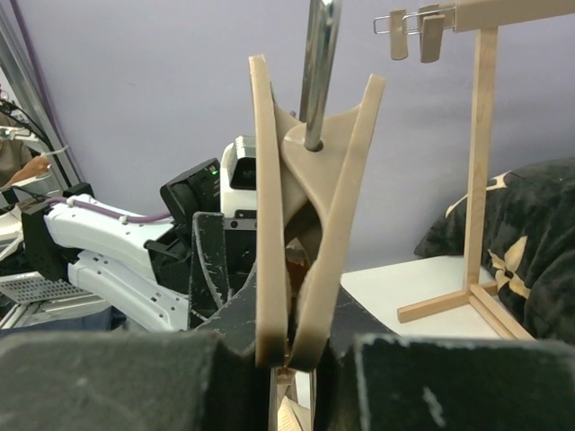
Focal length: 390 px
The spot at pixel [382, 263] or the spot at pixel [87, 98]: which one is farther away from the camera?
spot at pixel [382, 263]
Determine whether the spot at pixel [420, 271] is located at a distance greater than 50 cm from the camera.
Yes
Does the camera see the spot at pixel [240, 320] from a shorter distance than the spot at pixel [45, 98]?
Yes
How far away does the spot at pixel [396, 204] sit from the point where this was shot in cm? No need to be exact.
82
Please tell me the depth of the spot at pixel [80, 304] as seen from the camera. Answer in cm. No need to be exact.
89
